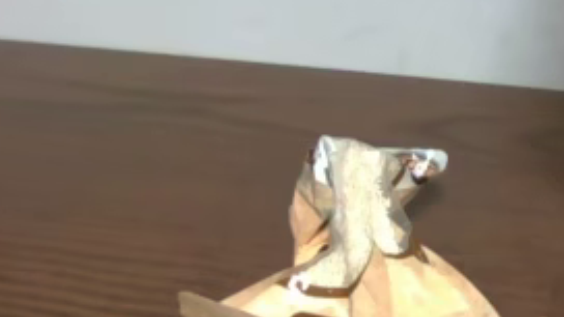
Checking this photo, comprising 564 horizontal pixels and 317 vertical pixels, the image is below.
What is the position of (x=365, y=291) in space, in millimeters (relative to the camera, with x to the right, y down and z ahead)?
(41, 64, 323)

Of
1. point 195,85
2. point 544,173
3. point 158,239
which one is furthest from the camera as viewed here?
point 195,85

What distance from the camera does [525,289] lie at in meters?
0.359

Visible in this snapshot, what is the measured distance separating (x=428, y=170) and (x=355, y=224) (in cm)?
7.5

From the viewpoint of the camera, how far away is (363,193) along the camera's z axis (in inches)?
14.10

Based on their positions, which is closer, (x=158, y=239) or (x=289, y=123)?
(x=158, y=239)

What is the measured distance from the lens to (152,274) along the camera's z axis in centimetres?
38.9

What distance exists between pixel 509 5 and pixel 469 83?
81mm

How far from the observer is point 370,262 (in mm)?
334

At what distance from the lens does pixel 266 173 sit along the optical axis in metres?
0.480

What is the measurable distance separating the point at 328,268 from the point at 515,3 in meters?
0.348

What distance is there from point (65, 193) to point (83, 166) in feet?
0.110

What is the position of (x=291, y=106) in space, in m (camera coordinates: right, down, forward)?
(0.010, -0.043, 0.568)

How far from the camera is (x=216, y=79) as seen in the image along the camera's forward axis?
2.022ft

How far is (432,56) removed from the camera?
1.966 ft

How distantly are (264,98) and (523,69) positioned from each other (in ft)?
0.758

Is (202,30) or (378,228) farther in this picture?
(202,30)

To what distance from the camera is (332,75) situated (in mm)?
622

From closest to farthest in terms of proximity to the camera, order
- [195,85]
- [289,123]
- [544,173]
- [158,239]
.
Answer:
[158,239] → [544,173] → [289,123] → [195,85]

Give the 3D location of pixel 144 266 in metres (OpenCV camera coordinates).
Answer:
(-0.075, 0.061, 0.396)

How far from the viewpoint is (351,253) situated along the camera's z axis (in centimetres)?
33.0

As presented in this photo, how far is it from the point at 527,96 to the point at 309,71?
0.200 meters

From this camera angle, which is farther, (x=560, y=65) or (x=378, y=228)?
(x=560, y=65)
